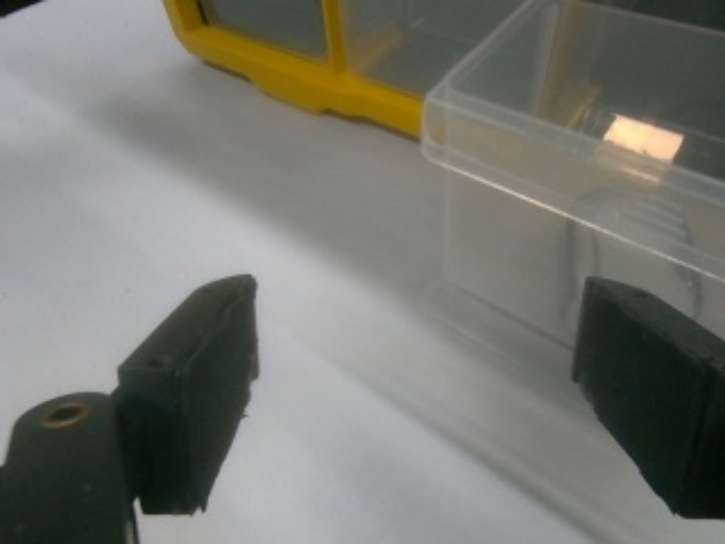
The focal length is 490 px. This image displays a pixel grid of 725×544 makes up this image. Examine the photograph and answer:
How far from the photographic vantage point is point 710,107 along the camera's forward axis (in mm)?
173

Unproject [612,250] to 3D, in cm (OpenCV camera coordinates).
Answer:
(6.8, -0.6, 13.2)

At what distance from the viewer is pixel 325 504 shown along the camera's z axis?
0.525ft

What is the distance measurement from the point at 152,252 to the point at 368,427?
0.444 ft

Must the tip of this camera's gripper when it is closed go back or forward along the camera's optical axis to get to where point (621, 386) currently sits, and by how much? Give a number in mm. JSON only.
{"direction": "back", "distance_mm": 27}

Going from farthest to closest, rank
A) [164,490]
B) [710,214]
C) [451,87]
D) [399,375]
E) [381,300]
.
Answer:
[381,300]
[399,375]
[451,87]
[710,214]
[164,490]

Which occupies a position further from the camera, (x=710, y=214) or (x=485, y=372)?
(x=485, y=372)

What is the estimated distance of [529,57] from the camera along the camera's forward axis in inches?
6.38

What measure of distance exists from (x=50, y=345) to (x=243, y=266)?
86mm

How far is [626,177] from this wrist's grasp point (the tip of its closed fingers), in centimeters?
5.3

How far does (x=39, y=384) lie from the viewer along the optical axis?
0.196 meters

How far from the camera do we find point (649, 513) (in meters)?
0.151

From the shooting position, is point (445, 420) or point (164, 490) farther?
point (445, 420)

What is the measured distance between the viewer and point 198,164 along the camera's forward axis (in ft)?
0.904

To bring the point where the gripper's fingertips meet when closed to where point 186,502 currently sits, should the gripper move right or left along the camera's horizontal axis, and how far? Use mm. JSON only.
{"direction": "left", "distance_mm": 35}

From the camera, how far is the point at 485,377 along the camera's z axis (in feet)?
0.601

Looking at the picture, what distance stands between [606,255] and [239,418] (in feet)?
0.347

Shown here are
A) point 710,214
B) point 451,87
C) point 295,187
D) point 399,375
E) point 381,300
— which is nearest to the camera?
point 710,214

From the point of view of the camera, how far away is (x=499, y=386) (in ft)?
0.591

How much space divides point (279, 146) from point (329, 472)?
0.183 m

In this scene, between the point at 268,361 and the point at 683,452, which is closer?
the point at 683,452

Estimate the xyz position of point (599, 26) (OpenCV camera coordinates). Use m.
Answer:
(0.086, -0.090, 0.177)

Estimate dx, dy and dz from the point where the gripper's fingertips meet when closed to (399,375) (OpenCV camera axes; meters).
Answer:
(0.004, 0.030, 0.074)

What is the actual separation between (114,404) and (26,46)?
0.431m

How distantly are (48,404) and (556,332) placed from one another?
0.162 meters

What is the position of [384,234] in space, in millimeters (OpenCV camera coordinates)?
(10, -17, 231)

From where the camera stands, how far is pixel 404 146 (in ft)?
0.886
